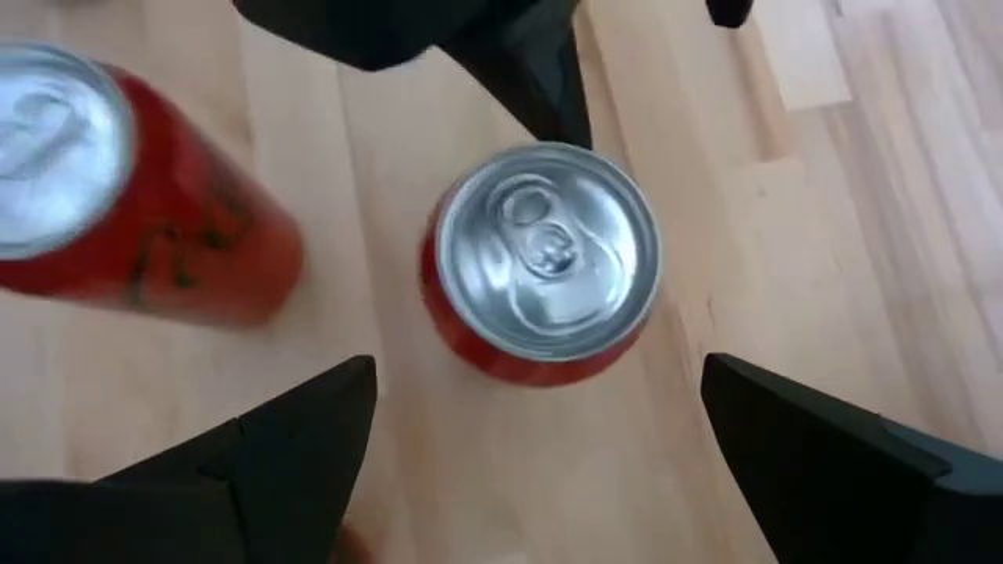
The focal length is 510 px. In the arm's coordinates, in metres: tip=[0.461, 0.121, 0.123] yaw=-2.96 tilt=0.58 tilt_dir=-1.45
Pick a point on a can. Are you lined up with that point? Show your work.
Can: pixel (541, 245)
Going straight down, the gripper lands at: (544, 372)
Error right in the picture: about -0.001 m
Error up in the picture: about 0.029 m
Picture right, in the arm's axes = (cos(yaw), sin(yaw)) = (cos(-2.96), sin(-2.96)) = (-0.984, -0.181)
Picture up, in the arm's axes = (-sin(yaw), cos(yaw)) = (0.181, -0.984)
Move = error right * picture right + error up * picture up = -0.001 * (-0.984, -0.181) + 0.029 * (0.181, -0.984) = (0.006, -0.028) m
New position = tip + move = (0.461, 0.121) + (0.006, -0.028) = (0.467, 0.093) m
Distance to move = sqrt(0.006^2 + (-0.028)^2) = 0.029 m
Lined up (within 0.02 m)? 0.029 >= 0.02, so no
